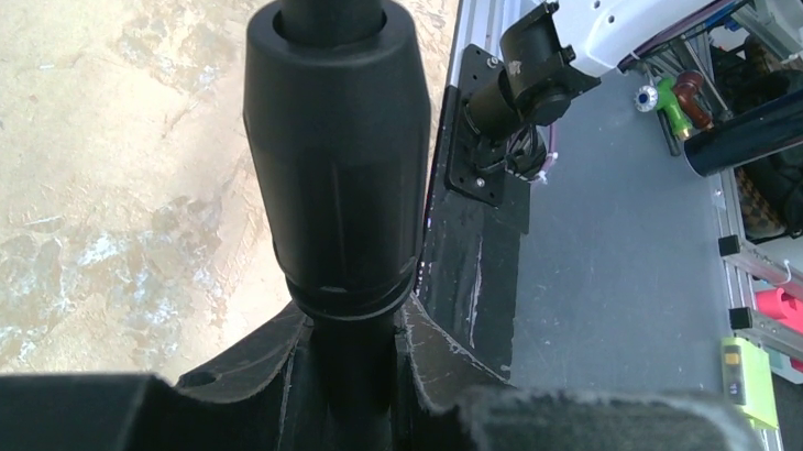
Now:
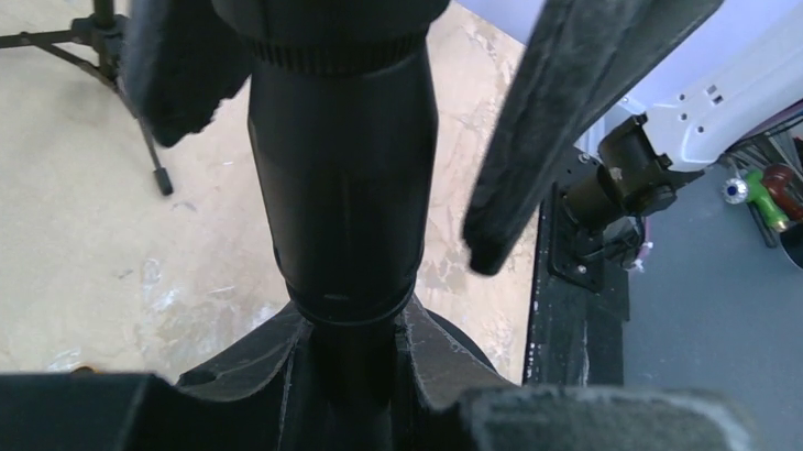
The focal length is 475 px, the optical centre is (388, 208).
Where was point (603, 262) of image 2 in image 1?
[504, 174]
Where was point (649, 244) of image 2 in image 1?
[554, 155]
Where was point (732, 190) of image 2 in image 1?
[643, 98]
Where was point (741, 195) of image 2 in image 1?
[651, 102]
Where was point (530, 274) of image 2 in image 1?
[426, 190]
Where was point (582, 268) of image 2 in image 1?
[480, 182]
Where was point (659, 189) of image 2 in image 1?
[555, 89]
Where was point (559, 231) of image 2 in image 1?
[458, 142]
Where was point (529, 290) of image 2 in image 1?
[423, 207]
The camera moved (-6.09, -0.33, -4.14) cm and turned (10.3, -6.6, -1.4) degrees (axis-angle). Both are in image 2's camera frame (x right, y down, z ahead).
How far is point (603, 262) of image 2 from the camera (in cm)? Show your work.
In image 1: (504, 174)
Lens distortion: small
Corrected for the turn = (504, 174) rotated by (-10.3, 6.6, 1.4) degrees = (564, 264)
Shift in x = 564 − 603 = -39 px
Pixels from centre = 564 − 388 = 176 px
Depth = (focal length × move right − pixels from centre × move ahead) / shift = (475 × (-6.09) − 176 × (-4.14)) / (-39) = (-2892.75 − (-728.64)) / (-39) = -2164.11 / (-39) = 55.5 cm
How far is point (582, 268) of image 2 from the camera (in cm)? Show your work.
In image 1: (480, 182)
Lens distortion: small
Corrected for the turn = (480, 182) rotated by (-10.3, 6.6, 1.4) degrees = (539, 271)
Shift in x = 539 − 582 = -43 px
Pixels from centre = 539 − 388 = 151 px
Depth = (focal length × move right − pixels from centre × move ahead) / shift = (475 × (-6.09) − 151 × (-4.14)) / (-43) = (-2892.75 − (-625.14)) / (-43) = -2267.61 / (-43) = 52.7 cm
